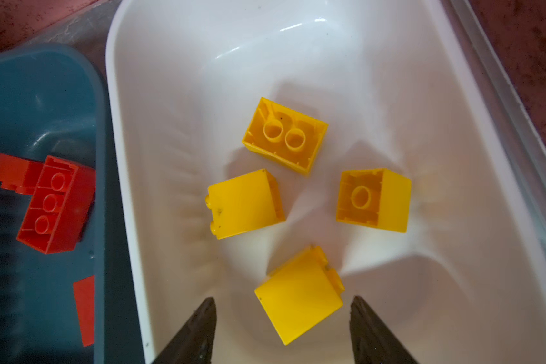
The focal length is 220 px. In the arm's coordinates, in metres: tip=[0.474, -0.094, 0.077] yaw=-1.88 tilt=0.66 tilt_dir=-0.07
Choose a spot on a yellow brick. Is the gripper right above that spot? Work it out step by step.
Yellow brick: pixel (301, 289)
Where the gripper would land: (286, 294)
Gap right in the picture: about 0.008 m
Gap up in the picture: about 0.002 m
Picture right, in the arm's axes = (cos(yaw), sin(yaw)) = (cos(-1.88), sin(-1.88)) = (-0.304, -0.953)
Picture up, in the arm's axes = (-sin(yaw), cos(yaw)) = (0.953, -0.304)
Move = gap right * picture right + gap up * picture up = 0.008 * (-0.304, -0.953) + 0.002 * (0.953, -0.304) = (-0.001, -0.008) m
Goal = tip + move = (0.474, -0.094) + (-0.001, -0.008) = (0.473, -0.102) m
Length of the move = sqrt((-0.001)^2 + (-0.008)^2) = 0.008 m
Lined up (within 0.02 m)? 0.008 < 0.02, so yes
